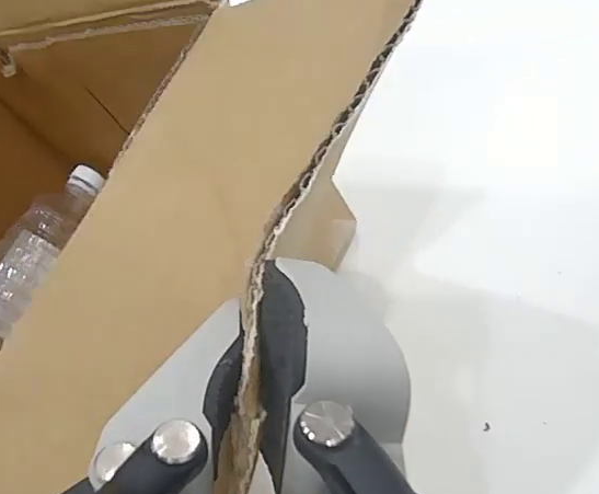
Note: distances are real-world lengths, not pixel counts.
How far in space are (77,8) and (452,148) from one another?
9.16 inches

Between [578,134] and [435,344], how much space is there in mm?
143

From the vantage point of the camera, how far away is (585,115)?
30.9 centimetres

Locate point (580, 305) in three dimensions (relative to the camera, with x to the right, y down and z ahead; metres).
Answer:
(0.132, 0.028, 0.254)

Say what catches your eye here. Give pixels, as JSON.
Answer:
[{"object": "bottle", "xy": [24, 268]}]

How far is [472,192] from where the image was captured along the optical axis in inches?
12.38

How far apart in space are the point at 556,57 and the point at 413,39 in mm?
105

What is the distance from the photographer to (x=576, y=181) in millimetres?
290

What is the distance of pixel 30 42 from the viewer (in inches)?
13.38

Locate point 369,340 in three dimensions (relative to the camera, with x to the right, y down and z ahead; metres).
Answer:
(0.012, 0.018, 0.097)

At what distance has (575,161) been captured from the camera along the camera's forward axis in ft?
0.972

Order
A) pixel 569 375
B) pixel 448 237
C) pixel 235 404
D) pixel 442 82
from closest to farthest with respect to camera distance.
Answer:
pixel 235 404, pixel 569 375, pixel 448 237, pixel 442 82

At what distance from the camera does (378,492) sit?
6.9 cm

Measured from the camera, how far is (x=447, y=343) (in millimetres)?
273

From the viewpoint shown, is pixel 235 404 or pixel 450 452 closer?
pixel 235 404

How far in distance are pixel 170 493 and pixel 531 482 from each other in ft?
0.666

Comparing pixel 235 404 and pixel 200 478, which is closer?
pixel 200 478

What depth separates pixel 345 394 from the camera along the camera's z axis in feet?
0.297
